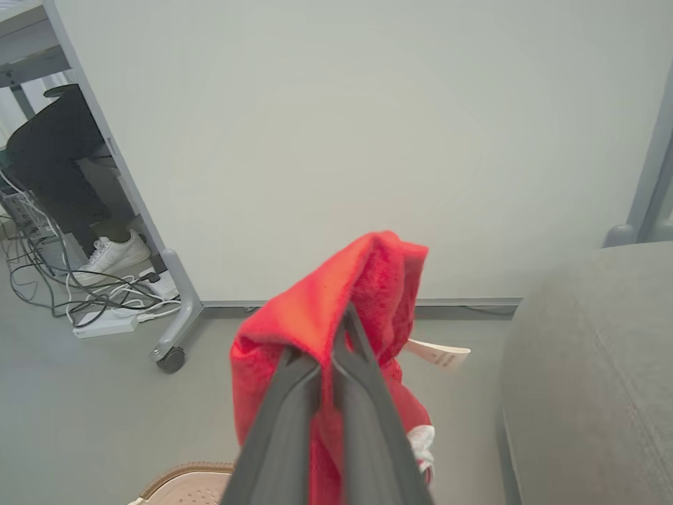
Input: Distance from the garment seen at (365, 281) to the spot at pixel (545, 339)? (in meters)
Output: 0.35 meters
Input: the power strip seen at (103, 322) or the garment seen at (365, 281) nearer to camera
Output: The garment
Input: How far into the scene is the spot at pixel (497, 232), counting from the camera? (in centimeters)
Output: 69 centimeters
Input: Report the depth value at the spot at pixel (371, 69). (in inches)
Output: 23 inches
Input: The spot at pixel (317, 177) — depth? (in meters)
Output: 0.69 meters
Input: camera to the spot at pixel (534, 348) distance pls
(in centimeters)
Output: 38 centimeters
